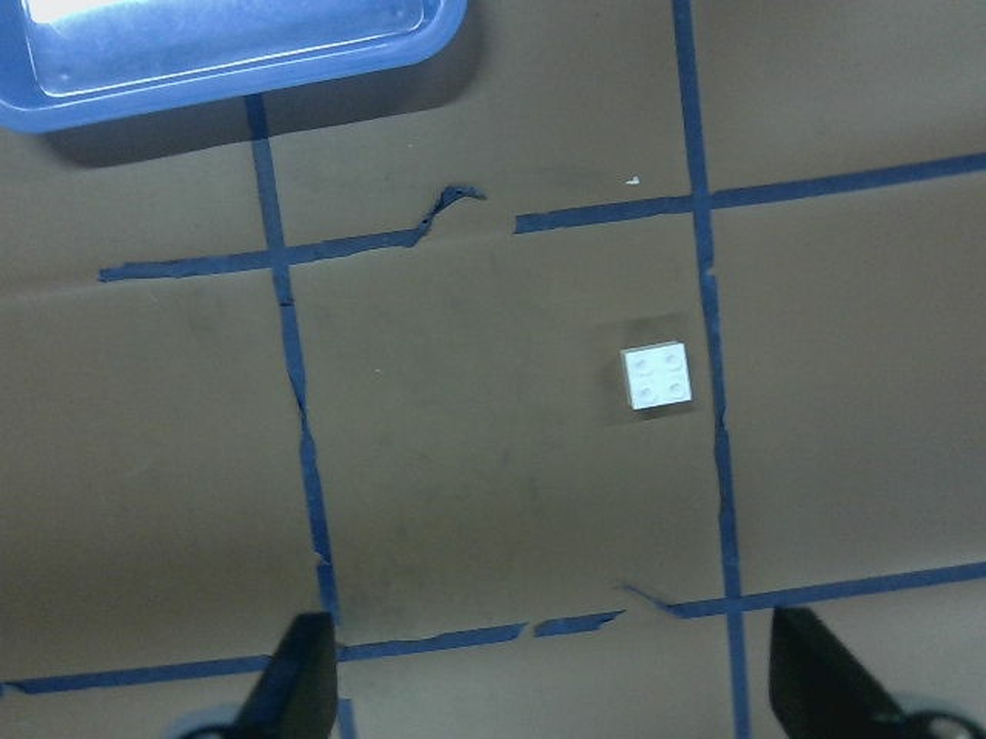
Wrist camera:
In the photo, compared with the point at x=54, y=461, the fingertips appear lower.
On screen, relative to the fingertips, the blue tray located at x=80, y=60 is higher.
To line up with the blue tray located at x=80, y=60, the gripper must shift left.
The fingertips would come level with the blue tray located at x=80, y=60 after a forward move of 0.25 metres.
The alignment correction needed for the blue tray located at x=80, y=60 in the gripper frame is 0.24 metres to the left and 0.20 metres up.
